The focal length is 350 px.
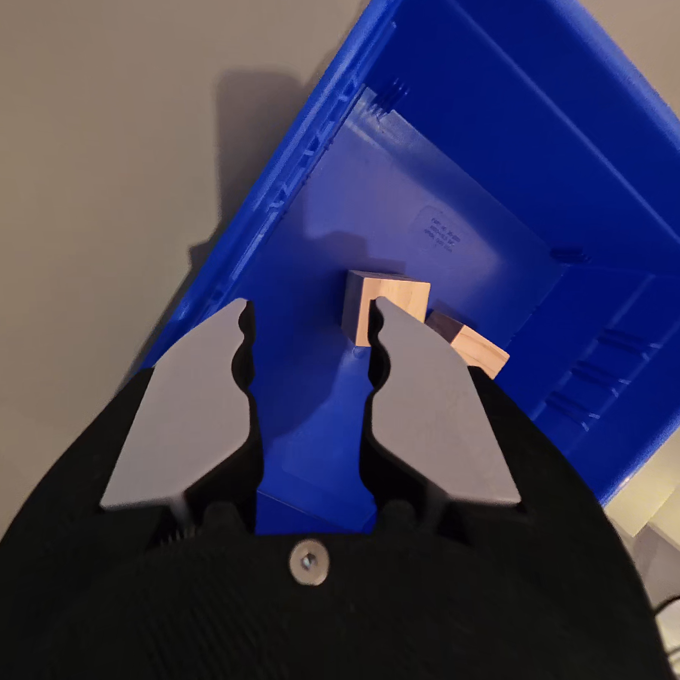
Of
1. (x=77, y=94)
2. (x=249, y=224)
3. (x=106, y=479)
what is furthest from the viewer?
(x=77, y=94)

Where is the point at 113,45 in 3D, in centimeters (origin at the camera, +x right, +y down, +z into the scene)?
(-11.6, -15.1, 15.9)

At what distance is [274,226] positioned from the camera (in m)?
0.199

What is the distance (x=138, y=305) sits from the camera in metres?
0.202

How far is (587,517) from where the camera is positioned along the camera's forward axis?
0.065m

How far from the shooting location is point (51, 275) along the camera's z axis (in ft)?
0.611

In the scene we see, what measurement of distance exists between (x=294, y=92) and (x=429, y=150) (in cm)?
8.5

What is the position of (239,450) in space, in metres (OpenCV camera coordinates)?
(-0.021, 0.022, 0.071)

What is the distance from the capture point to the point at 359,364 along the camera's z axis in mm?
244

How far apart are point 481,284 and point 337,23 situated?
0.582 ft

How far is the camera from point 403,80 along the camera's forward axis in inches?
6.68

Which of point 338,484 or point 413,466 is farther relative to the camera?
point 338,484

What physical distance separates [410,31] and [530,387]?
205 millimetres

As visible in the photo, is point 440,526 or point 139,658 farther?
point 440,526

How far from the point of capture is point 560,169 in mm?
171

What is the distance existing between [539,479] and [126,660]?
2.77 inches

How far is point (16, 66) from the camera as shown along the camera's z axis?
0.153 meters
